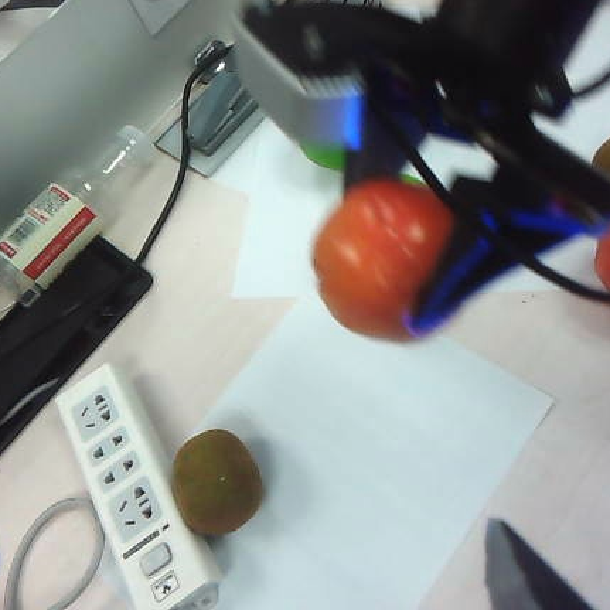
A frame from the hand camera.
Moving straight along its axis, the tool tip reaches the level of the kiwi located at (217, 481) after twenty-five centimetres.
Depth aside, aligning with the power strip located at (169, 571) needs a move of eight centimetres left and thirty-one centimetres down.
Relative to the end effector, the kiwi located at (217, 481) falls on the left.
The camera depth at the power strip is forty-three centimetres.
